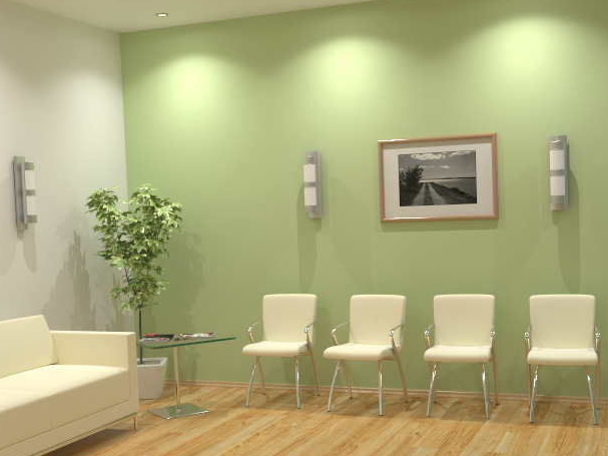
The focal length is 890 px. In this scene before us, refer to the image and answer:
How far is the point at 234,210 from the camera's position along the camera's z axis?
8.11m

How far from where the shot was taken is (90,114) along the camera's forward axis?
802 centimetres

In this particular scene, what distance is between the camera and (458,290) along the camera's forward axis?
7.37 meters

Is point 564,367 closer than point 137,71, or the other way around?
point 564,367

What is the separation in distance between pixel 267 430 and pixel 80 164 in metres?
2.98

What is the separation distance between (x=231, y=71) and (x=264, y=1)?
85 cm

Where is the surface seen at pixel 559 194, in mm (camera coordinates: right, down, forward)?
(1979, -254, 6913)

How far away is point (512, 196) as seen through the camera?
7181mm

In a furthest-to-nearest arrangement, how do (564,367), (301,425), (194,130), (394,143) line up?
(194,130), (394,143), (564,367), (301,425)

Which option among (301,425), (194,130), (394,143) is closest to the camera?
(301,425)

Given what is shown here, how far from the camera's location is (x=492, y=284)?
23.8ft

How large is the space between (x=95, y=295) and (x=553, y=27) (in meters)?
4.51

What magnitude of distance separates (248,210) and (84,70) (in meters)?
1.92

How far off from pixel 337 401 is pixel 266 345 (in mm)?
759

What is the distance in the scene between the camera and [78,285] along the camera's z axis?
7.76 m

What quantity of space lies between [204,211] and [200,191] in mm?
190

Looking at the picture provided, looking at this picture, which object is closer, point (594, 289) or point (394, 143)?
point (594, 289)

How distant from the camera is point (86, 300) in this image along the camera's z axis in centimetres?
787

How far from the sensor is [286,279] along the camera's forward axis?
7.94 metres

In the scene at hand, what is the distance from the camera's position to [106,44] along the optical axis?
829 cm

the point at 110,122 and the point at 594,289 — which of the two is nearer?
the point at 594,289

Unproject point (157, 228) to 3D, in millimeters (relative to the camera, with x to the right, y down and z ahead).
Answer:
(-1294, 1, 7851)

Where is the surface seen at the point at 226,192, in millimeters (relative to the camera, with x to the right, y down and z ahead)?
(-706, -319, 8135)
